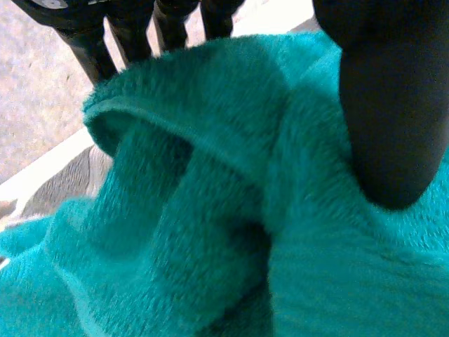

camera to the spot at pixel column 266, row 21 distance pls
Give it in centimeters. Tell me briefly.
It's about 58.1 cm away.
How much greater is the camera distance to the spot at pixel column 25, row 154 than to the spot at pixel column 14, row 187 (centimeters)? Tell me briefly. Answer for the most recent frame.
7.7 cm behind.
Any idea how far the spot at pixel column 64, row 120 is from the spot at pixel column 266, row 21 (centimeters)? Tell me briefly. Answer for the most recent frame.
48.4 cm or so.
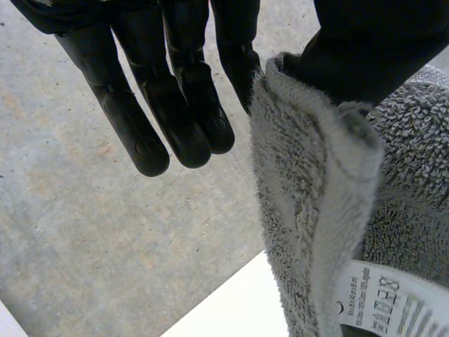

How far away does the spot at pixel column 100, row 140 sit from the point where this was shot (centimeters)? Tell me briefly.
I'd estimate 60.9 cm.
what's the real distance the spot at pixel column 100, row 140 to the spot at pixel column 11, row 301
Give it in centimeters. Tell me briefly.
Estimated: 36.2 cm.
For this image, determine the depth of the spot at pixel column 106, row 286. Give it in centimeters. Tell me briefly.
The spot at pixel column 106, row 286 sits about 58.5 cm away.
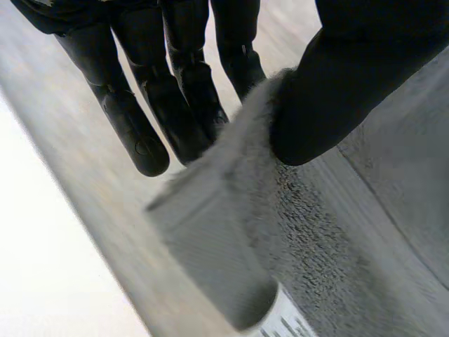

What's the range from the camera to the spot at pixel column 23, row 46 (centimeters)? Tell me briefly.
I'd say 64.7 cm.
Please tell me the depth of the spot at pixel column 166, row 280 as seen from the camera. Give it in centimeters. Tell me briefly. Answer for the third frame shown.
I'd estimate 54.2 cm.
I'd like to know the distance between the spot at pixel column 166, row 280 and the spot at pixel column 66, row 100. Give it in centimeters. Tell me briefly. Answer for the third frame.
roughly 45.5 cm
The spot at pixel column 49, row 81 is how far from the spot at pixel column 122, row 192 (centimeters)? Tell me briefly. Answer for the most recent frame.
Looks like 32.0 cm.
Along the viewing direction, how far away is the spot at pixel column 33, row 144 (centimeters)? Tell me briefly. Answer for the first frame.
Its depth is about 58.1 cm.
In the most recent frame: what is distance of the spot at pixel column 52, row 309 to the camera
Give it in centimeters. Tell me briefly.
Roughly 47.2 cm from the viewpoint.
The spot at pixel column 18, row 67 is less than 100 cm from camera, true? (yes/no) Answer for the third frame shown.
Yes
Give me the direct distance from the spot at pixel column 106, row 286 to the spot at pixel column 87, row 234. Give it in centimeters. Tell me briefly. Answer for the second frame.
~11.6 cm
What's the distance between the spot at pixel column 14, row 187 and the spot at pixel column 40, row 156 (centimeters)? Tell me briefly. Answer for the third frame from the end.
Somewhere around 10.9 cm.
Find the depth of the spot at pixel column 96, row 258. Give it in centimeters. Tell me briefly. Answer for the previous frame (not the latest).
Around 58.6 cm.
